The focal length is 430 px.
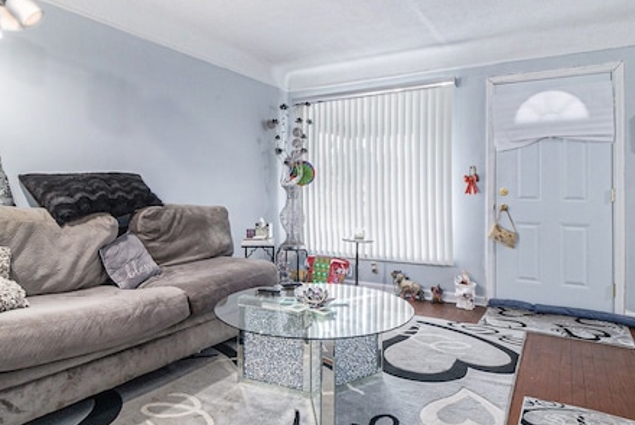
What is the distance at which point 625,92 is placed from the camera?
371 centimetres

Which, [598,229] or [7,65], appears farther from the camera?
[598,229]

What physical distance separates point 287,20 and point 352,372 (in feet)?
9.43

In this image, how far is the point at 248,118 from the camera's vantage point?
471 cm

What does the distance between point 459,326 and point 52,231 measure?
306 centimetres

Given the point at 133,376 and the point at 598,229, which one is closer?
the point at 133,376

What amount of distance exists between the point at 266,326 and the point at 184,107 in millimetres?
2539

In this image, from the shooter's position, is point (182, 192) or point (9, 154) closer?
point (9, 154)

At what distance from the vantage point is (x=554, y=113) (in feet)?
13.0

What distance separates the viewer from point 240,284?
9.99ft

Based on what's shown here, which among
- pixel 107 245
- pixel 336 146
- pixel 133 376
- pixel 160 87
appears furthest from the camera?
pixel 336 146

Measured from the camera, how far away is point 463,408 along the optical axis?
2.25 metres

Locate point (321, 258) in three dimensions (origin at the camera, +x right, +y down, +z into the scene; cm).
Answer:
(4, 51, 487)

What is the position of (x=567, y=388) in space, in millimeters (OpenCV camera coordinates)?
(1417, 991, 2533)

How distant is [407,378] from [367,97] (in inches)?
125

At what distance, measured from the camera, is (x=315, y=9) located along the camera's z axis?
3.41 meters

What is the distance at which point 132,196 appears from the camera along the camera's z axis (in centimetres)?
317

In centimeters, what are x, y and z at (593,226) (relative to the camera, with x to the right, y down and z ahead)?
(244, 12, 387)

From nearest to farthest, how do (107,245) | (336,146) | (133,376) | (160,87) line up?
(133,376)
(107,245)
(160,87)
(336,146)

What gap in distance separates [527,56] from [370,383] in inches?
132

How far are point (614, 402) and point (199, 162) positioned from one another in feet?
11.6

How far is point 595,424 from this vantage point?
2132 mm

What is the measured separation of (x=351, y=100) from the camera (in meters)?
4.90
